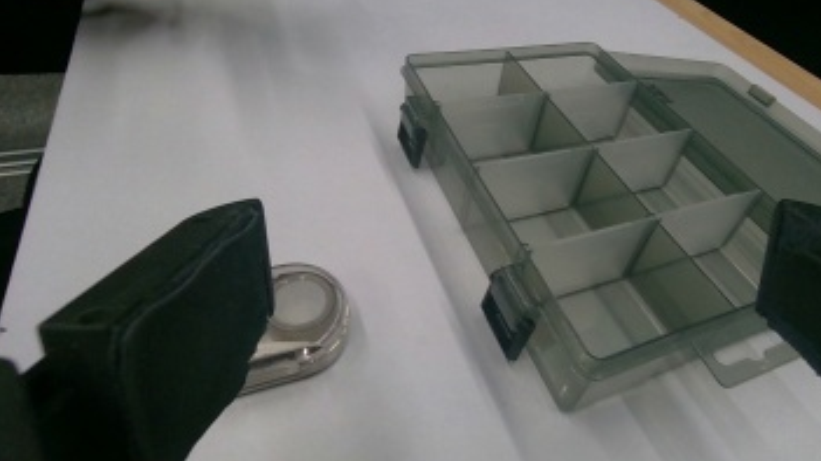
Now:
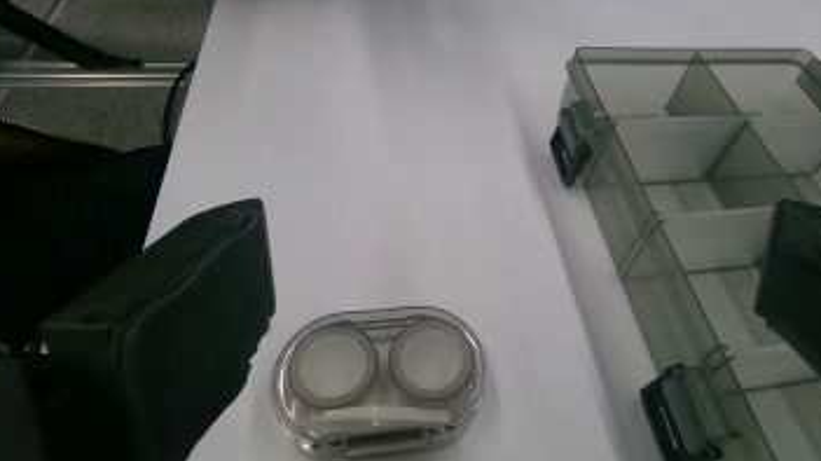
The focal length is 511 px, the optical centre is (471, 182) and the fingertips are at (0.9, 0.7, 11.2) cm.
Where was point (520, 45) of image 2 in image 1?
[369, 65]
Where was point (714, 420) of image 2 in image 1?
[522, 297]
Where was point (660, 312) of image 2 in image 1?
[488, 240]
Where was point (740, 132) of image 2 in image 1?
[543, 105]
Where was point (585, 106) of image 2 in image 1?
[417, 99]
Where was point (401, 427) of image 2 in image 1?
[274, 354]
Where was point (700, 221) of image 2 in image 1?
[511, 165]
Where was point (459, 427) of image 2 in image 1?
[327, 351]
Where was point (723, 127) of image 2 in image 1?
[530, 102]
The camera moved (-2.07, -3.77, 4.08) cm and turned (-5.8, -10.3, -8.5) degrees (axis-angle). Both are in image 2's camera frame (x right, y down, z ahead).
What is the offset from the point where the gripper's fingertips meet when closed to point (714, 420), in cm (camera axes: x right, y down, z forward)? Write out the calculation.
Same point in image 1: (522, 297)
Lens distortion: small
Without the rotation = (522, 297) rotated by (5.8, 10.3, 8.5) degrees = (601, 260)
Disparity in y = 260 - 420 = -160 px
Pixels from centre = 260 - 182 = 78 px
Depth = (focal length · move down - pixels from centre · move ahead) / disparity = (511 · (-3.77) - 78 · 4.08) / (-160) = (-1926.47 - 318.24) / (-160) = -2244.71 / (-160) = 14.0 cm
Right of the camera = (x - centre x) · depth / focal length = (714 - 471) · 14.0 / 511 = 6.7 cm
Down from the camera = (y - centre y) · depth / focal length = (420 - 182) · 14.0 / 511 = 6.5 cm
Offset = (right, down, depth) - fingertips = (6.7, 6.5, 14.0) - (0.9, 0.7, 11.2) = (5.8, 5.8, 2.8) cm
If I closed now, would that point be between the fingertips? no
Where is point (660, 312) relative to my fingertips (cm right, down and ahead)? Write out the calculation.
Same point in image 1: (488, 240)
Lens distortion: small
Without the rotation = (488, 240) rotated by (5.8, 10.3, 8.5) degrees = (576, 198)
Disparity in y = 198 - 312 = -114 px
Pixels from centre = 198 - 182 = 16 px
Depth = (focal length · move down - pixels from centre · move ahead) / disparity = (511 · (-3.77) - 16 · 4.08) / (-114) = (-1926.47 - 65.28) / (-114) = -1991.75 / (-114) = 17.5 cm
Right of the camera = (x - centre x) · depth / focal length = (660 - 471) · 17.5 / 511 = 6.5 cm
Down from the camera = (y - centre y) · depth / focal length = (312 - 182) · 17.5 / 511 = 4.5 cm
Offset = (right, down, depth) - fingertips = (6.5, 4.5, 17.5) - (0.9, 0.7, 11.2) = (5.6, 3.8, 6.3) cm
If I closed now, would that point be between the fingertips? no
